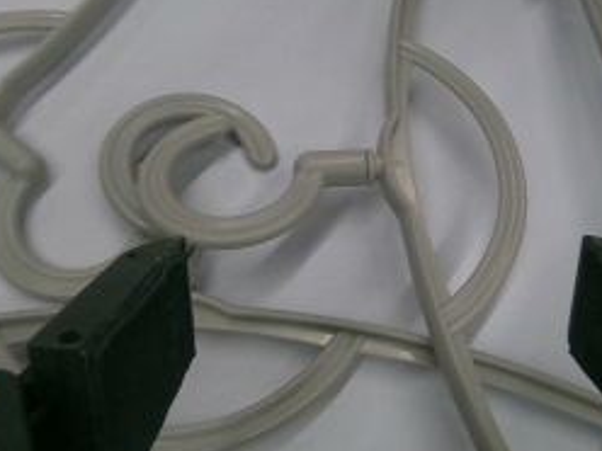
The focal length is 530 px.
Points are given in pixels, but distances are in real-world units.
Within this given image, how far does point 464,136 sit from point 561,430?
0.12m

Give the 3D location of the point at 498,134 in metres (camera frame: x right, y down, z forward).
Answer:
(0.078, -0.036, 0.204)

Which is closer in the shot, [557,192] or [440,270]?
[440,270]

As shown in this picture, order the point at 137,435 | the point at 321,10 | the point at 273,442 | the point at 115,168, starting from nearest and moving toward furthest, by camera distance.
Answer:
the point at 137,435 < the point at 273,442 < the point at 115,168 < the point at 321,10

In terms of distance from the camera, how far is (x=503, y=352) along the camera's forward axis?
0.18 metres

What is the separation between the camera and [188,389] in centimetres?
17.2

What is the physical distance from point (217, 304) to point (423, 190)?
9.0 cm

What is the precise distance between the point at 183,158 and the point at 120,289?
5.19 inches

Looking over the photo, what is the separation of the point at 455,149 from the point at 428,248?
52mm

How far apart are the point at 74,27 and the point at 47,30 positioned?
0.01 metres

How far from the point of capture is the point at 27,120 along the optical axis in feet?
0.70

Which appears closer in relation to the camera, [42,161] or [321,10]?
[42,161]

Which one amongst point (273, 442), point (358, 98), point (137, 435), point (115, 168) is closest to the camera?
point (137, 435)

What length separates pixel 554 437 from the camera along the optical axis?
166 millimetres

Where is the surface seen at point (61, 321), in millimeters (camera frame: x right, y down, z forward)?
(-31, 13, 71)

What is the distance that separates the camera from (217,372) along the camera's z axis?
0.17 metres

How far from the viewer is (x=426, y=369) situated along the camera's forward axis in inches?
6.90

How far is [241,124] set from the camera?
21.2 cm

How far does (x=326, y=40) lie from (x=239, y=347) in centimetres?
14.1

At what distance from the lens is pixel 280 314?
0.18 m

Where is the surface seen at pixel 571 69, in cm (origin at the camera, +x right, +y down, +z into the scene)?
(12.2, -7.1, 23.2)

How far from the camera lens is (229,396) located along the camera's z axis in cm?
17.1

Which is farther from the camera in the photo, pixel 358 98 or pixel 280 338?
pixel 358 98
